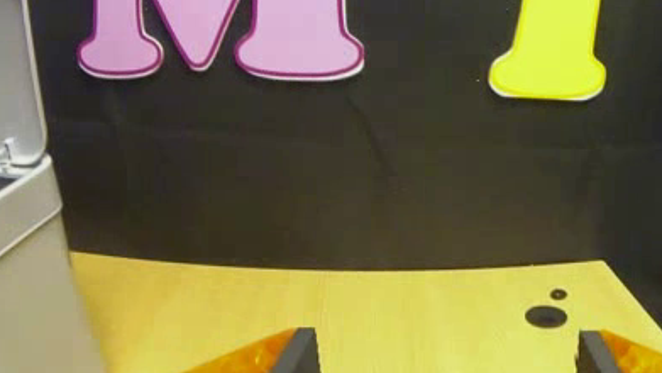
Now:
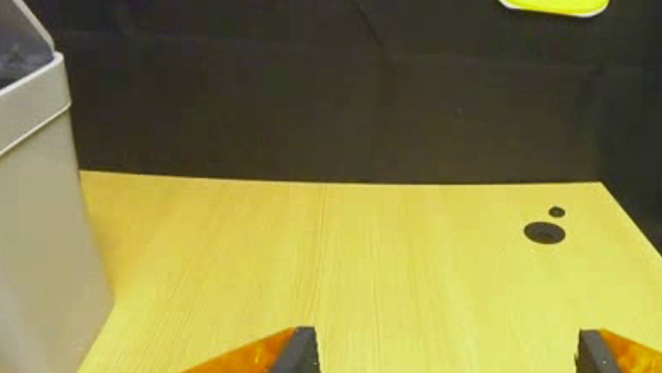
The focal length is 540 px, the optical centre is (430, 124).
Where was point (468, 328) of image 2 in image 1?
out of view
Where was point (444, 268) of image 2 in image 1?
[444, 360]
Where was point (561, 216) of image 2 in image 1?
[563, 298]
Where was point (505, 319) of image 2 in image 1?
out of view
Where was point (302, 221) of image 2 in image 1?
[300, 312]
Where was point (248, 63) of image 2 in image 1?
[240, 155]
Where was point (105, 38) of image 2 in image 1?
[97, 128]
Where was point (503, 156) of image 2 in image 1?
[503, 241]
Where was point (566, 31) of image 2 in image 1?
[562, 115]
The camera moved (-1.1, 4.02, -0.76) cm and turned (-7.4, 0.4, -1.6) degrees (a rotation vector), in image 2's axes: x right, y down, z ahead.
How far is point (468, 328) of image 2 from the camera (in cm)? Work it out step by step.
In image 1: out of view, so can't triangulate
Depth ≈ 50.4 cm
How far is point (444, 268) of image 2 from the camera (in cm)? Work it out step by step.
In image 1: (444, 360)
Lens distortion: too large to triangulate
Depth ≈ 59.5 cm
